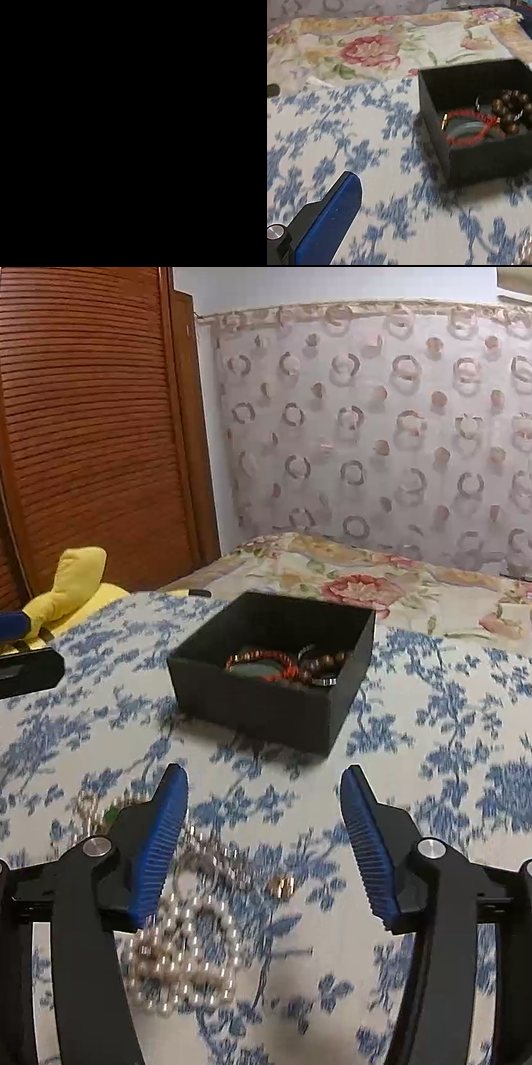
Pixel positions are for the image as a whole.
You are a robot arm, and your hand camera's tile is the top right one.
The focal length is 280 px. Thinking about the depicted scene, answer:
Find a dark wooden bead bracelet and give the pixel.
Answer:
[514, 110]

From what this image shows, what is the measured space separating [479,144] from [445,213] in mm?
69

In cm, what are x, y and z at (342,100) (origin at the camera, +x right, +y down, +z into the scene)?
(-7.8, -4.0, 37.2)

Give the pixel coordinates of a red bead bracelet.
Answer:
(469, 118)

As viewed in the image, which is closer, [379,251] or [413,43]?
[379,251]

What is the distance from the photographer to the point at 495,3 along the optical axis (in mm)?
1975

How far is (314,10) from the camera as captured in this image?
6.256 feet

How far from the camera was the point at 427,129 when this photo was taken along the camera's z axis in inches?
12.11

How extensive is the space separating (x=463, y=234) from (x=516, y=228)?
4.5 cm

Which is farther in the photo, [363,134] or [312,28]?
[312,28]

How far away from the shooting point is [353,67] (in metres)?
1.00

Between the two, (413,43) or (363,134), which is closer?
(363,134)

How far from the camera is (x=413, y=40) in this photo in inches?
45.19

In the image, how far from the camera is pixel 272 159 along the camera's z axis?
11.85 inches

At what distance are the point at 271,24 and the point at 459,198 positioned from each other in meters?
2.17

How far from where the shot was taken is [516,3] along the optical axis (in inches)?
68.95

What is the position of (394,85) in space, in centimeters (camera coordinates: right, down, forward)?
(-0.7, -6.6, 38.8)

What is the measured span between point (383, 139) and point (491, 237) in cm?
15.7

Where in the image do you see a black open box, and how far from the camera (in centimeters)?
(522,150), 22.8 centimeters

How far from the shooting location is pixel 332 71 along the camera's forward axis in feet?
3.25

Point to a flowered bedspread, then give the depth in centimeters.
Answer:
(393, 48), 109.8 centimeters
